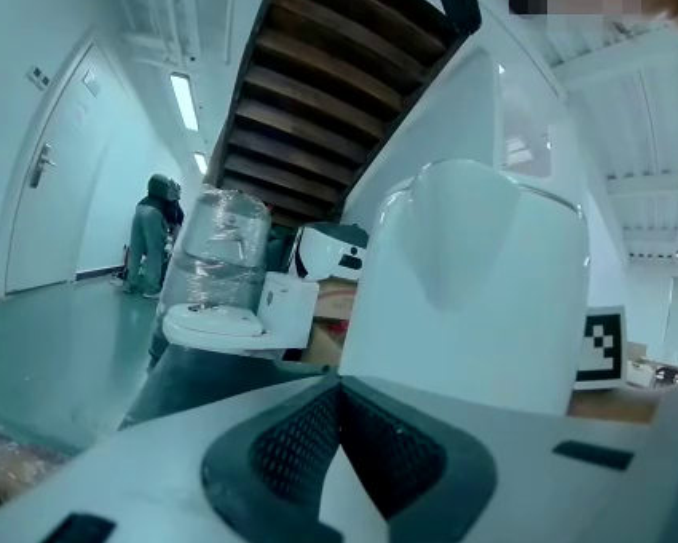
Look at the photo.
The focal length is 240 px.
The direct distance between the surface at [402, 133] and the surface at [351, 80] works out to 0.7 meters.
The straight-line distance between the surface at [171, 165] and the surface at [378, 149] is 4.2 meters.
The 3D distance between the surface at [267, 99] and the surface at [289, 187] comes to 0.9 meters.
